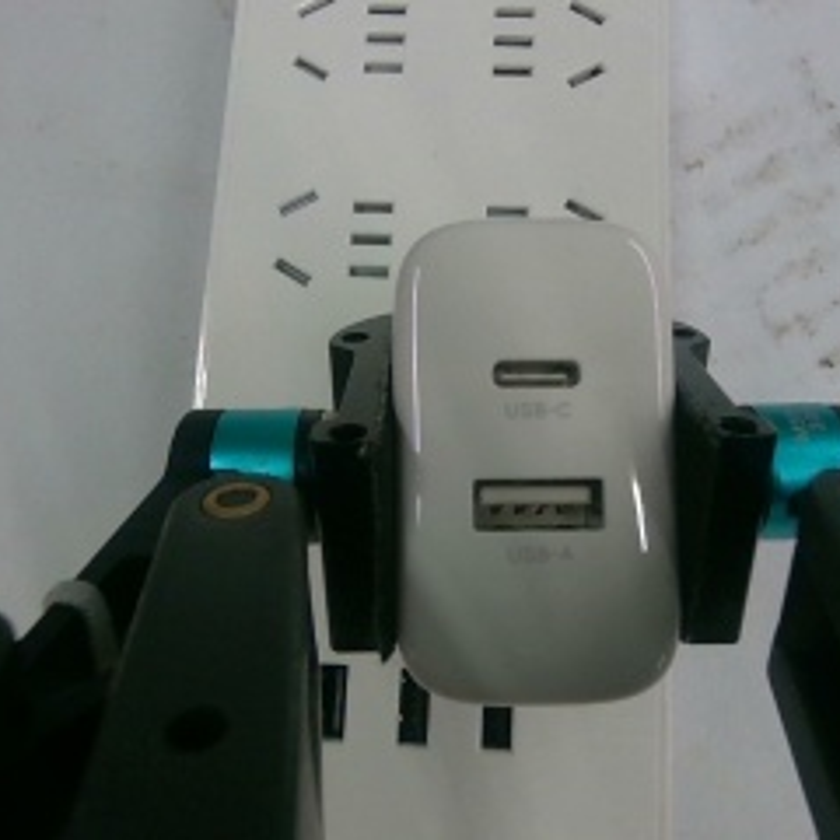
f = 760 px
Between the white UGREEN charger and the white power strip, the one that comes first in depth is the white UGREEN charger.
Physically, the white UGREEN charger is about 5.8cm in length.
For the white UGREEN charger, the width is 3.2cm.
